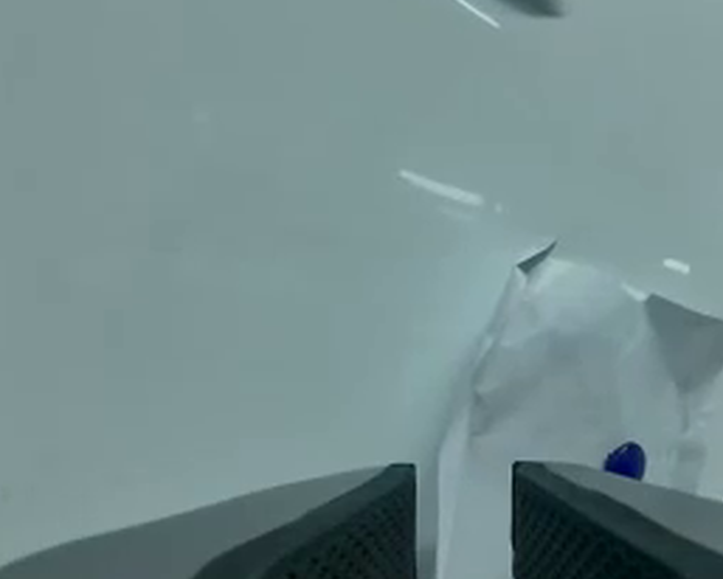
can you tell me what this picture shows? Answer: a gripper's two dark textured fingers are over a glossy pale surface, with a crumpled white paper or plastic-like thing and a small dark blue object nearby.
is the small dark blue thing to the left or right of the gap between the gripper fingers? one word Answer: right
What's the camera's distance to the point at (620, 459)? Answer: 18 cm
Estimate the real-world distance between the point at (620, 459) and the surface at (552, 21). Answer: 23 cm
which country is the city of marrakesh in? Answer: marrakesh is in morocco.
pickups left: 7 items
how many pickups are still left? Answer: there are 7 items left to pick up.
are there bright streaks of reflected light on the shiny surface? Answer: yes, there are a few
